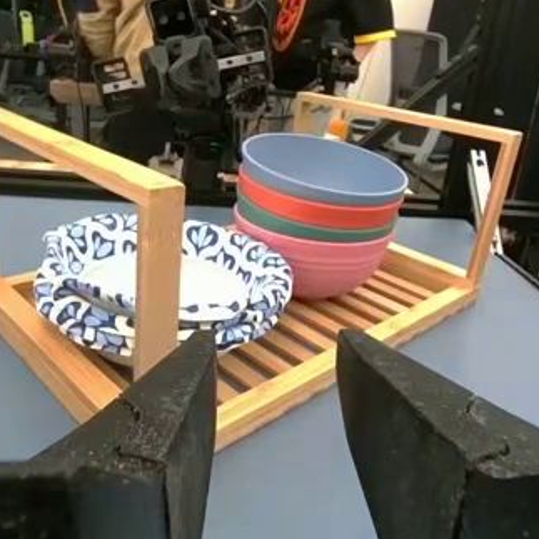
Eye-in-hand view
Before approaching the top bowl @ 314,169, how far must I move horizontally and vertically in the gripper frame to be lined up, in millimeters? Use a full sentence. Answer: Aligning the claw with the top bowl @ 314,169 in the gripper frame takes 74mm right and 43mm down.
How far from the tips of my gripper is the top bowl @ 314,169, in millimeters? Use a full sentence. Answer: From the fingertips, the distance to the top bowl @ 314,169 comes to 449mm.
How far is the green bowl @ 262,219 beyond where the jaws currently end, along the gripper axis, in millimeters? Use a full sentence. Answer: Looking down the gripper's axis, the fingertips are behind the green bowl @ 262,219 by 348mm.
